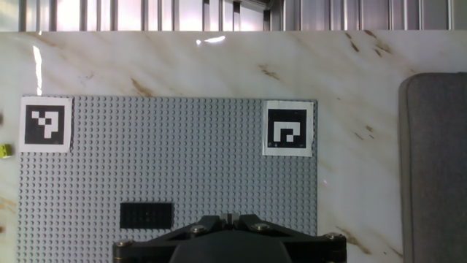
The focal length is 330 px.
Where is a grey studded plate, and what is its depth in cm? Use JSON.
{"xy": [182, 168], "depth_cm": 42.4}
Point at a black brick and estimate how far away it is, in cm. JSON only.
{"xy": [146, 215], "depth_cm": 41.8}
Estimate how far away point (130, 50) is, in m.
0.43
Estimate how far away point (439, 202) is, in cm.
40.1
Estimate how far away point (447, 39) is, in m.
0.43
